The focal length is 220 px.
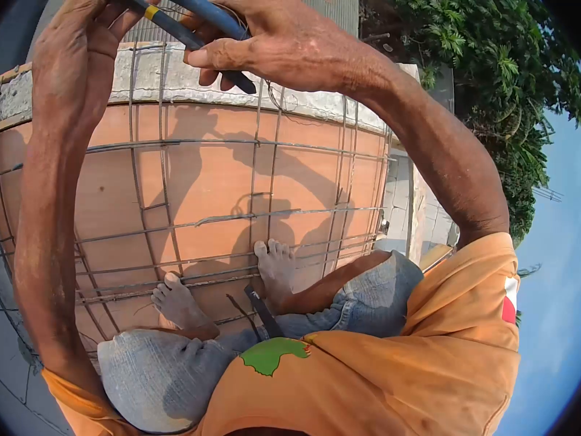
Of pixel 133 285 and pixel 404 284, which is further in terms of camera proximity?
pixel 133 285

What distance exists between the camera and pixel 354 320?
0.796 feet

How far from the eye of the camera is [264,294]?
57.4 centimetres

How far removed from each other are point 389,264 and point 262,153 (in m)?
0.331

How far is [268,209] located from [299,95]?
271mm

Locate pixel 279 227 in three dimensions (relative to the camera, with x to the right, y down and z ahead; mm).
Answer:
(-27, 23, 545)

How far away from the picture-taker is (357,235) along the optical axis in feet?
2.389

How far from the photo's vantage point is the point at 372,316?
225 millimetres

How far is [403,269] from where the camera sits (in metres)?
0.239

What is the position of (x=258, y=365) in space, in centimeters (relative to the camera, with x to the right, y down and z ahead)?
(-3.1, 15.4, 19.4)

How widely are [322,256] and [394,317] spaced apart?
459 mm

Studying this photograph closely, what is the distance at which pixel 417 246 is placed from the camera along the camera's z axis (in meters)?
1.036

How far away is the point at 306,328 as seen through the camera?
316mm

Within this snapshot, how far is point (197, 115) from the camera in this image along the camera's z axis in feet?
1.181

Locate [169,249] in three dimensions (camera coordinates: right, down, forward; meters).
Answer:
(-0.249, 0.064, 0.407)

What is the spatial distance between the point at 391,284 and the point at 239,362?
18.7 cm

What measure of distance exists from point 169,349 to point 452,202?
0.298 meters

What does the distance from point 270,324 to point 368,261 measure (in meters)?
0.248

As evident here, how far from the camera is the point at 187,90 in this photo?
1.029 ft
